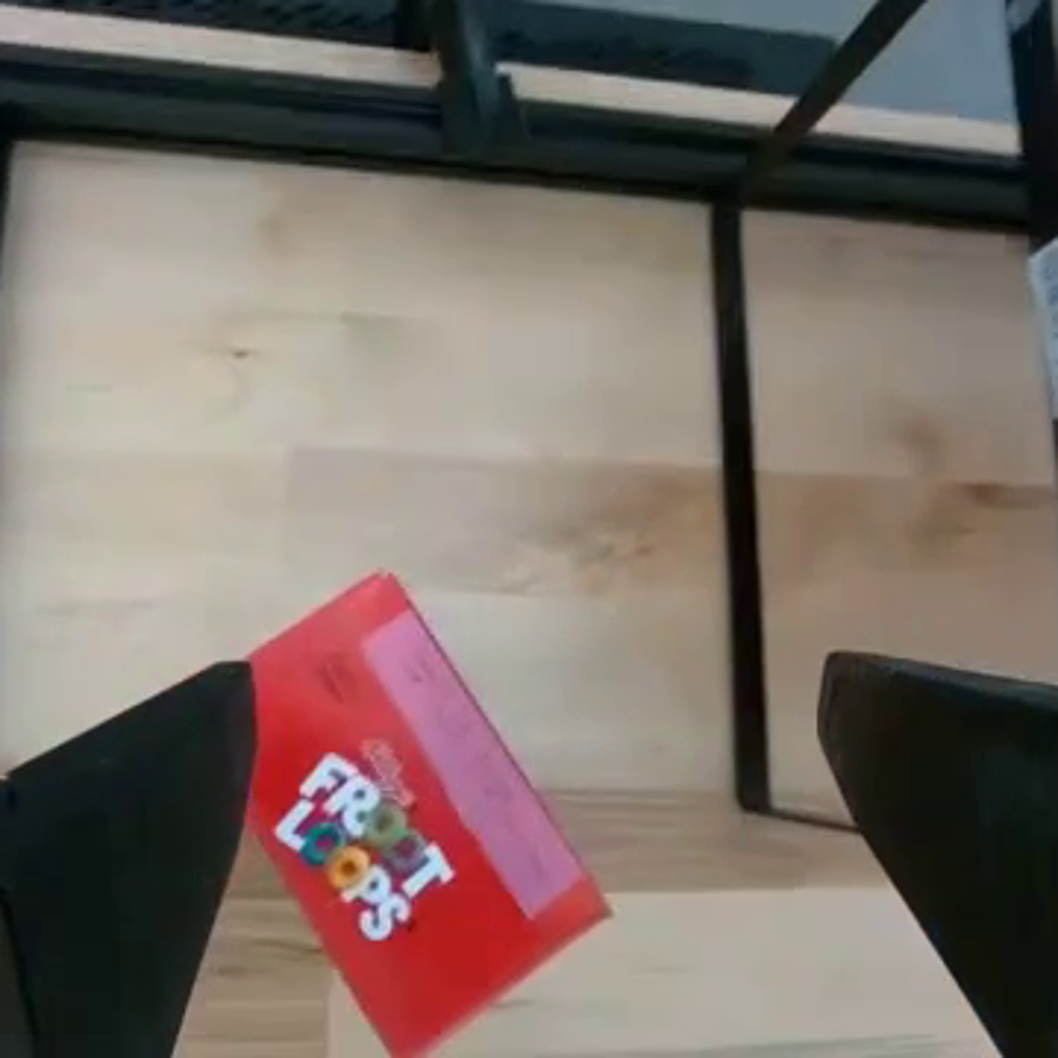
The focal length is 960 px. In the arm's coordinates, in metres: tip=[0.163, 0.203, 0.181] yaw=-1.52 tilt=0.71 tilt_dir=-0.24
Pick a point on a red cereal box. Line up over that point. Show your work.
Red cereal box: at (412, 839)
Spot straight below the gripper: (429, 753)
Offset right in the image ≈ -0.003 m
Offset up in the image ≈ -0.014 m
Image right, in the arm's axes = (cos(yaw), sin(yaw)) = (cos(-1.52), sin(-1.52)) = (0.051, -0.999)
Image up, in the arm's axes = (-sin(yaw), cos(yaw)) = (0.999, 0.051)
Move = offset right × image right + offset up × image up = -0.003 × (0.051, -0.999) + (-0.014) × (0.999, 0.051) = (-0.014, 0.002) m
New position = tip + move = (0.163, 0.203) + (-0.014, 0.002) = (0.149, 0.205) m
Distance to move = √((-0.014)² + 0.002²) = 0.014 m
Lined up to begin with (within 0.02 m)? 0.014 < 0.02, so yes
